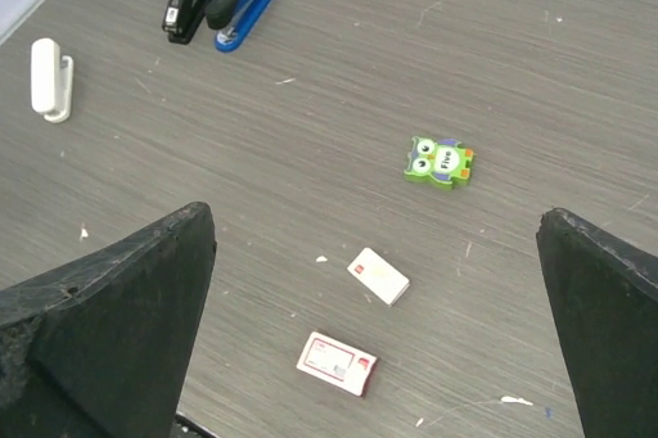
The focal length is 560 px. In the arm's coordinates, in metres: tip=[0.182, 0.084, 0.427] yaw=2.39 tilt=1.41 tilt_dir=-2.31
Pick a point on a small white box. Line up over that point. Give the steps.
Small white box: at (342, 365)
Where the gripper would land: (426, 401)
Gap right in the picture ≈ -0.076 m
Gap up in the picture ≈ 0.030 m
Picture right, in the arm's axes = (cos(yaw), sin(yaw)) = (cos(2.39), sin(2.39)) = (-0.731, 0.683)
Picture up, in the arm's axes = (-sin(yaw), cos(yaw)) = (-0.683, -0.731)
Move = gap right × picture right + gap up × picture up = -0.076 × (-0.731, 0.683) + 0.030 × (-0.683, -0.731) = (0.035, -0.074) m
Target = tip + move = (0.182, 0.084) + (0.035, -0.074) = (0.217, 0.010) m
Distance to move = √(0.035² + (-0.074)²) = 0.082 m
Lined up before moving (within 0.02 m)? 0.082 ≥ 0.02, so no
